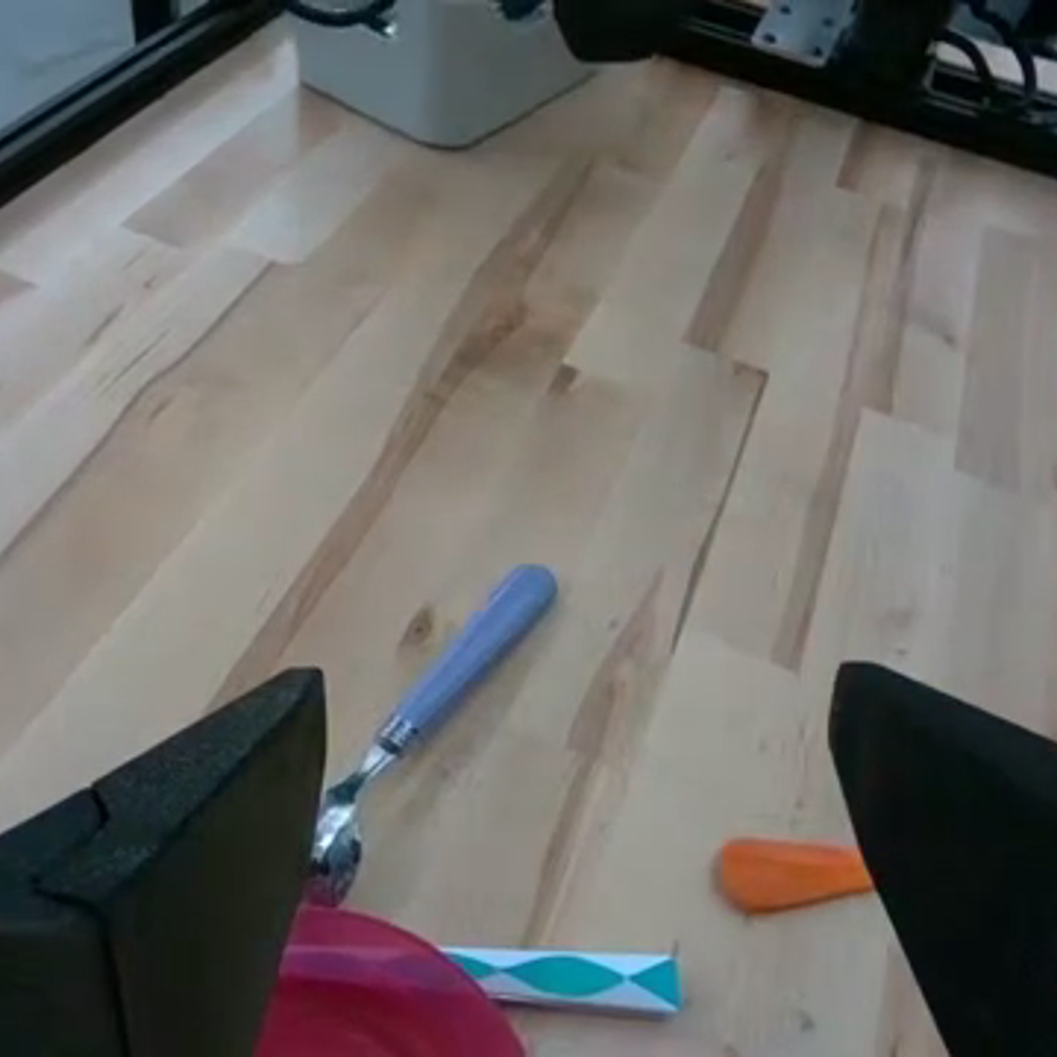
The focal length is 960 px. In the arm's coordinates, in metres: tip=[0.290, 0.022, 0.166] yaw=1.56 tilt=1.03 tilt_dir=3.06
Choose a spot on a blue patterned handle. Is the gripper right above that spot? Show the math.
Blue patterned handle: pixel (524, 597)
Spot straight below the gripper: (463, 1012)
Error right in the picture ≈ 0.020 m
Error up in the picture ≈ 0.139 m
Picture right, in the arm's axes = (cos(yaw), sin(yaw)) = (cos(1.56), sin(1.56)) = (0.011, 1.000)
Picture up, in the arm's axes = (-sin(yaw), cos(yaw)) = (-1.000, 0.011)
Move = error right × picture right + error up × picture up = 0.020 × (0.011, 1.000) + 0.139 × (-1.000, 0.011) = (-0.139, 0.022) m
Goal = tip + move = (0.290, 0.022) + (-0.139, 0.022) = (0.151, 0.044) m
Length of the move = √((-0.139)² + 0.022²) = 0.141 m
Lined up (within 0.02 m)? 0.141 ≥ 0.02, so no
